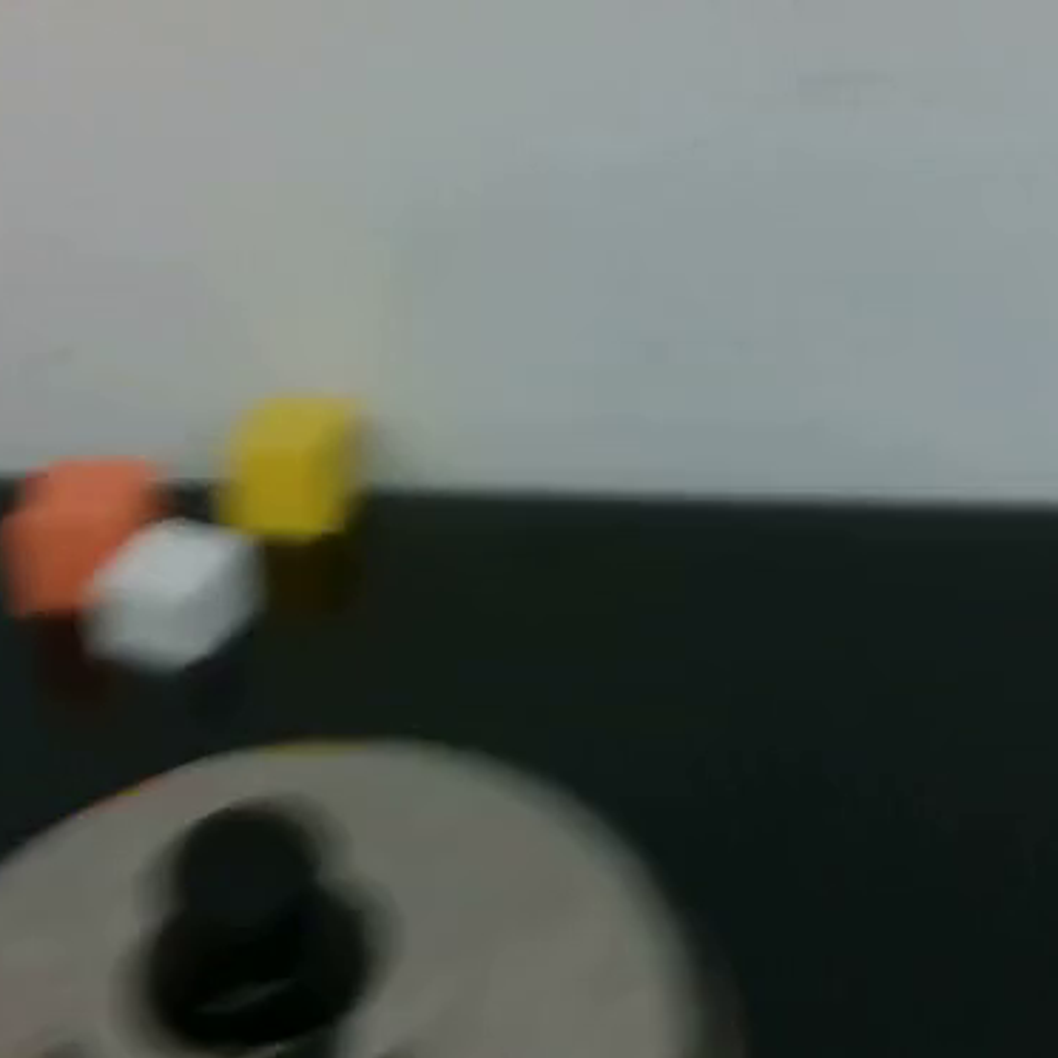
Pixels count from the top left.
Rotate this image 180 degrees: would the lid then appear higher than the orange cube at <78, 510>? Yes.
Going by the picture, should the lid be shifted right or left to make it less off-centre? Right.
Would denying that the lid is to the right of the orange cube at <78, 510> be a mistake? Yes.
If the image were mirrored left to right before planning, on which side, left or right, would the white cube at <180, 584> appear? Right.
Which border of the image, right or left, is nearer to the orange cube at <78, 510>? Left.
